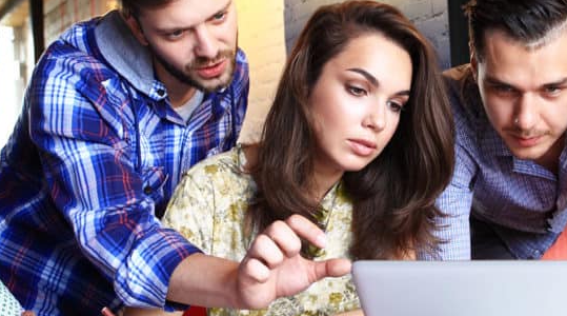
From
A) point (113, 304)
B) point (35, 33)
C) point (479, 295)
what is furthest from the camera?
point (35, 33)

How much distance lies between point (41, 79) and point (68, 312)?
567mm

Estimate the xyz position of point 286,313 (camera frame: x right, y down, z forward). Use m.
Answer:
(0.01, 0.32, 1.73)

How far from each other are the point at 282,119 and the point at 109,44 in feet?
1.28

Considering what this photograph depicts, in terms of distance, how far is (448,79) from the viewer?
6.81 feet

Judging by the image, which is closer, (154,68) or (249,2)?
(154,68)

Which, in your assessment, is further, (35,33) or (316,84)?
(35,33)

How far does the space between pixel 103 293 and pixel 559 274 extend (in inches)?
48.1

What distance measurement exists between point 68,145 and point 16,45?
945cm

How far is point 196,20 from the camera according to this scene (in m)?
1.65

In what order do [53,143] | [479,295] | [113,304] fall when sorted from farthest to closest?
[113,304] > [53,143] > [479,295]

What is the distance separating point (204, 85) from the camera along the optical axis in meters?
1.72

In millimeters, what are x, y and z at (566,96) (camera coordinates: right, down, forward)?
(606, -132, 1769)

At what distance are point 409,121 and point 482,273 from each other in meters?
0.90

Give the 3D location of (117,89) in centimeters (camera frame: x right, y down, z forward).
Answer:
(-33, -14, 171)

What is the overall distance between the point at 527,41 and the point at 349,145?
436 mm

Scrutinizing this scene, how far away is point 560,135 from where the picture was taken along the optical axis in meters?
1.85

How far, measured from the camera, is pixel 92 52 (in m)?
1.76

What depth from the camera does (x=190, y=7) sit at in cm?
164

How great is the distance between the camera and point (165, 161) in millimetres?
1841

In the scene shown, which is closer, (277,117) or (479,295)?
(479,295)

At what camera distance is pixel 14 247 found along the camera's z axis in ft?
6.16

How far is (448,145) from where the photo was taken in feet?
5.83
